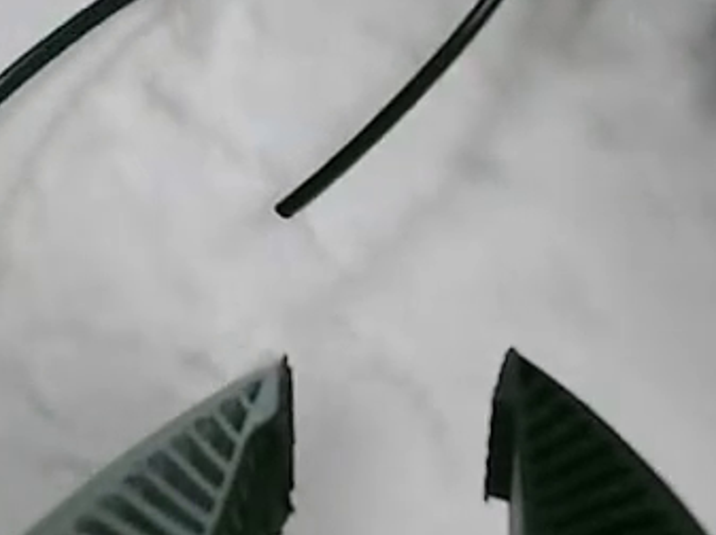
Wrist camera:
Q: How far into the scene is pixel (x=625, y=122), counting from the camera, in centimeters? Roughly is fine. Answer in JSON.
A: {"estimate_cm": 17}
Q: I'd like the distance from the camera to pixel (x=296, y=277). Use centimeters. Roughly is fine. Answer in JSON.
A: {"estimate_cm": 18}
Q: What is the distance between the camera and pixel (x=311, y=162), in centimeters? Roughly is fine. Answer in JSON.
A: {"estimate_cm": 18}
